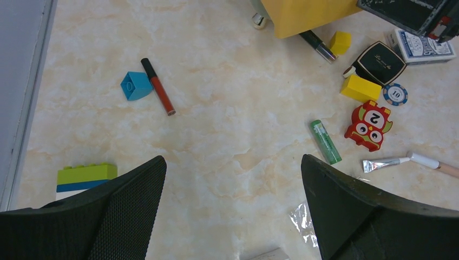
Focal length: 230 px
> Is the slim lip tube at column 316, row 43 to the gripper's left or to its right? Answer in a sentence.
To reach the slim lip tube at column 316, row 43, the hand has to go right.
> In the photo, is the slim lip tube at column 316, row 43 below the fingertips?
No.
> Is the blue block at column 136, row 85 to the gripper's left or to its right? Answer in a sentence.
To reach the blue block at column 136, row 85, the hand has to go left.
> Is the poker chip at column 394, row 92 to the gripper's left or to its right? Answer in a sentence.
To reach the poker chip at column 394, row 92, the hand has to go right.
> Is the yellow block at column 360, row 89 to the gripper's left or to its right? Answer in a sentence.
To reach the yellow block at column 360, row 89, the hand has to go right.
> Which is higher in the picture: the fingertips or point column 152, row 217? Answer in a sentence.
The fingertips are higher in the picture.
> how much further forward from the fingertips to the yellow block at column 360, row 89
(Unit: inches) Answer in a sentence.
In the pointing direction, the distance still to close between the jaws and the yellow block at column 360, row 89 is 7.8 inches.
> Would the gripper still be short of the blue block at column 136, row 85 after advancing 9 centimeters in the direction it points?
Yes.
